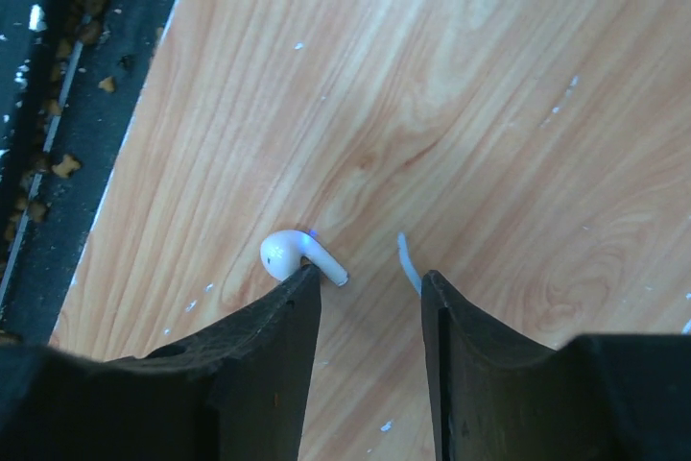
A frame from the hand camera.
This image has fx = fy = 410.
Compared with the jaws, is the small white earbud located at (286, 245) on the left or the right? Use a full sentence. -> To bring the tool in line with the small white earbud located at (286, 245), nudge it left.
